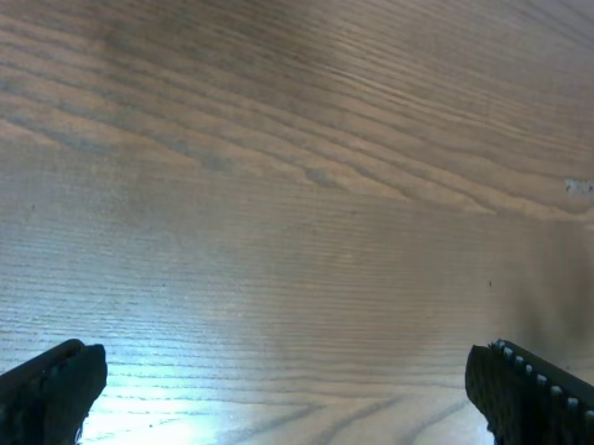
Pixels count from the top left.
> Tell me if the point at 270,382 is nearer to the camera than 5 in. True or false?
False
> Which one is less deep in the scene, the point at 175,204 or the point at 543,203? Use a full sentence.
Depth-wise, of the point at 175,204 and the point at 543,203, the nearer is the point at 175,204.
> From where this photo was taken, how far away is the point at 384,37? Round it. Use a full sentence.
The z-distance from the camera to the point at 384,37 is 13 in.
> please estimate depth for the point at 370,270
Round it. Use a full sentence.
The photo places the point at 370,270 at a depth of 14 in.
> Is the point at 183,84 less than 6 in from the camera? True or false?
False
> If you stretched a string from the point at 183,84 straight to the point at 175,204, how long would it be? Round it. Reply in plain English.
Straight-line distance, the point at 183,84 to the point at 175,204: 3 in.
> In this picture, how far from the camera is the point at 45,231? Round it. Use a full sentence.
The distance between the camera and the point at 45,231 comes out to 10 in.
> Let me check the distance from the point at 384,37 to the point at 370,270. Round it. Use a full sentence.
The Euclidean distance from the point at 384,37 to the point at 370,270 measures 8 in.
